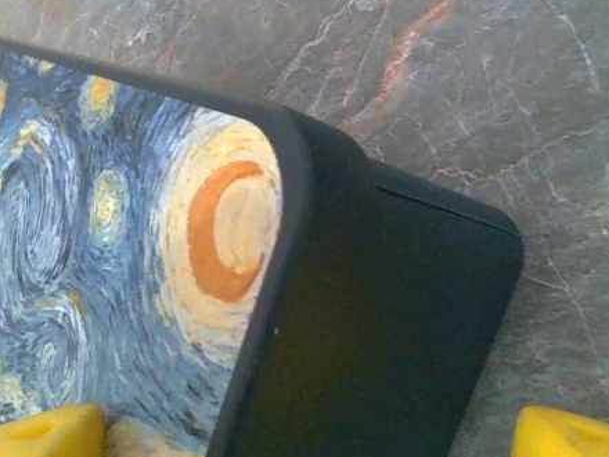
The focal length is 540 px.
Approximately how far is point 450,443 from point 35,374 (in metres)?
0.09

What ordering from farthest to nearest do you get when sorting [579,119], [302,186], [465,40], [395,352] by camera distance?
[465,40] → [579,119] → [395,352] → [302,186]

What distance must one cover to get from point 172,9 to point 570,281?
0.21 m

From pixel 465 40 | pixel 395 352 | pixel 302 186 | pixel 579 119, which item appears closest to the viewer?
pixel 302 186

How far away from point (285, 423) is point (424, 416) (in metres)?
0.04

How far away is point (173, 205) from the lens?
8.7 cm

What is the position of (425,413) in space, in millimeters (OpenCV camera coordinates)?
(24, 37, 107)

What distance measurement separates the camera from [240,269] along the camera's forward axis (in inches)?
2.92

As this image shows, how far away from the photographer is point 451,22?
0.472 ft

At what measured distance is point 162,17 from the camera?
0.845 ft

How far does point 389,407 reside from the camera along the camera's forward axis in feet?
0.32

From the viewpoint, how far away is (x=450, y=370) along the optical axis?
0.11 meters

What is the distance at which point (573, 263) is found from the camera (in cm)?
11.4

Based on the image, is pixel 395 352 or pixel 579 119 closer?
pixel 395 352

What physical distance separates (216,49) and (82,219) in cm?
13.3

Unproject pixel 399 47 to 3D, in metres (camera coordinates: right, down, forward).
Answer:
(0.027, -0.052, 0.155)

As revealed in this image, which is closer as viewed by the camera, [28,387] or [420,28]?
[28,387]

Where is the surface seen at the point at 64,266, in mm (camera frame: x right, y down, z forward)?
(-50, 8, 112)

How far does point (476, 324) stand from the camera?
0.11 metres

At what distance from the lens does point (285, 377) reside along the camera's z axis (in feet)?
0.25

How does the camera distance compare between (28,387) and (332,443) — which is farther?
(28,387)

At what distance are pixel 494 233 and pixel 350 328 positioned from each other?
1.68 inches

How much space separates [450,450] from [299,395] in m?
0.06
